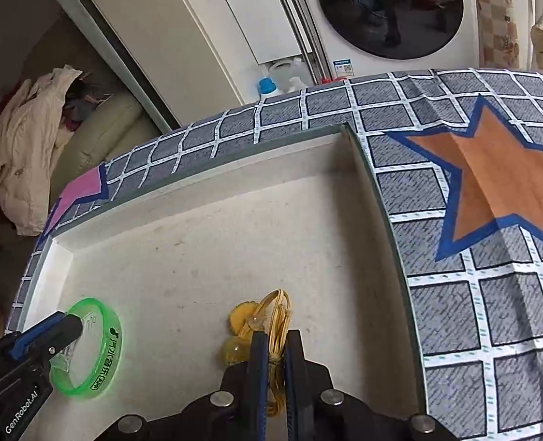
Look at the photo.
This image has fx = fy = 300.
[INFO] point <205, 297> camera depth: 6.4 inches.
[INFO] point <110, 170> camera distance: 13.3 inches.
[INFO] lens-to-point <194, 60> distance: 31.2 inches.
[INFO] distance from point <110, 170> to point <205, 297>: 10.4 inches.
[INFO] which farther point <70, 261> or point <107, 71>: Point <107, 71>.
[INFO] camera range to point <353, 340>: 4.7 inches.
